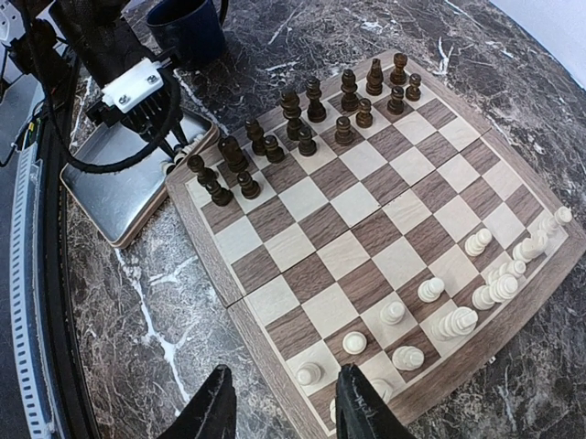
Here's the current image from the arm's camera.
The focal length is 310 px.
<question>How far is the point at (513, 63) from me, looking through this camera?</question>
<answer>30.0 centimeters</answer>
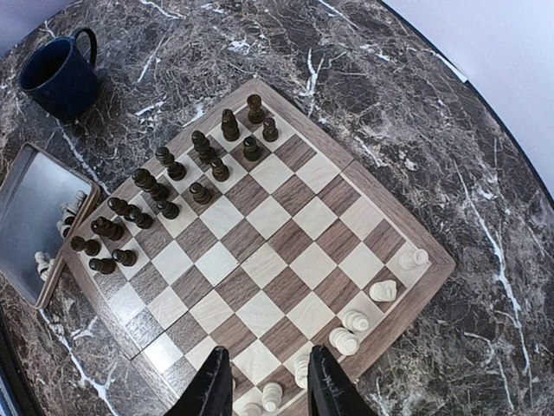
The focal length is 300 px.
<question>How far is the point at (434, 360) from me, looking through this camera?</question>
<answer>24.3 centimeters</answer>
